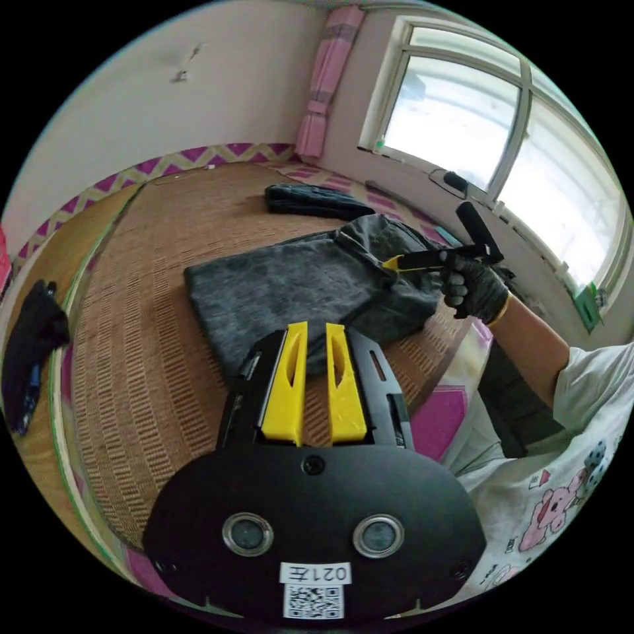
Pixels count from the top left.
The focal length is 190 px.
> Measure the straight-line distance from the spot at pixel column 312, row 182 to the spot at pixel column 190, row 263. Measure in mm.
1044 mm
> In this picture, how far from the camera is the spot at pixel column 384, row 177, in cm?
121.6 cm
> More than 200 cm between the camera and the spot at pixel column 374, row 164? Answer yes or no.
no
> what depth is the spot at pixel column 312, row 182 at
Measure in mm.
1018 mm
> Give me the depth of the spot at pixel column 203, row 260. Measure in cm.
36.7 cm
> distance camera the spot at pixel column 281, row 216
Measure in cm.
55.6 cm
